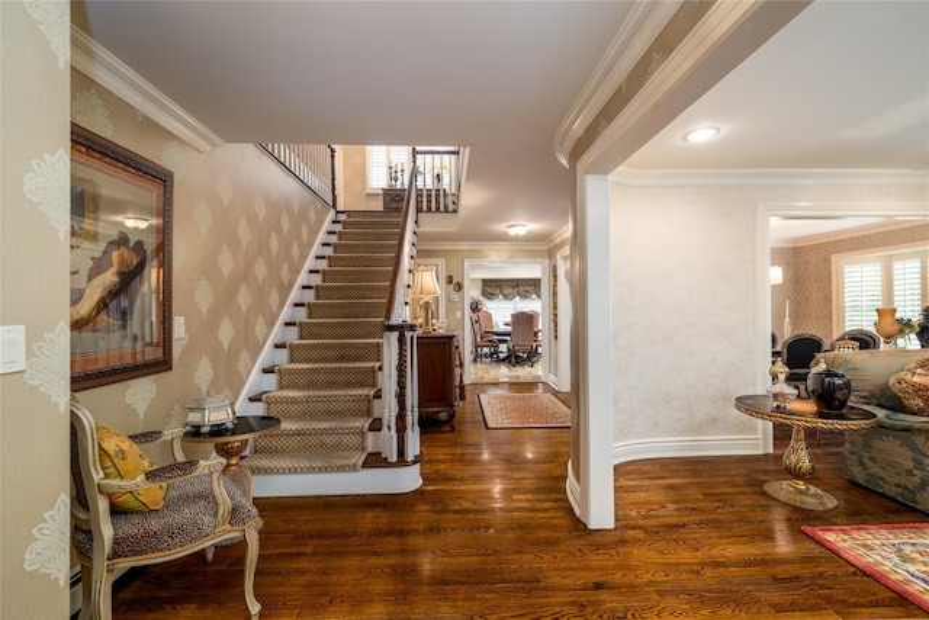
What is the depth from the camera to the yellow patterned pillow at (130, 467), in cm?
151.5
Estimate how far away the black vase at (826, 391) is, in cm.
244.7
